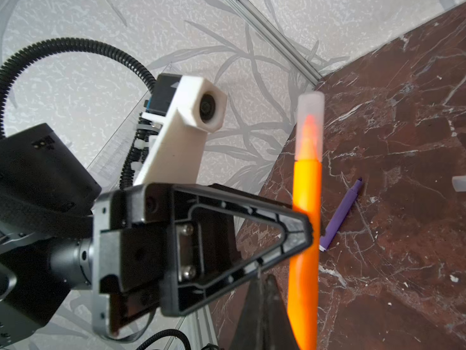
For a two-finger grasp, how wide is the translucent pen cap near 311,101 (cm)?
1.5 cm
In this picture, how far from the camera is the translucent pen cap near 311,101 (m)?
0.120 m
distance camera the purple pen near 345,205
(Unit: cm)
33.1 cm
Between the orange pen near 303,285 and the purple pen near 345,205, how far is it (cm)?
24.7 cm
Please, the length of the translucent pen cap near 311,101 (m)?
0.036 m
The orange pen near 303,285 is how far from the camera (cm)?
11.0 cm
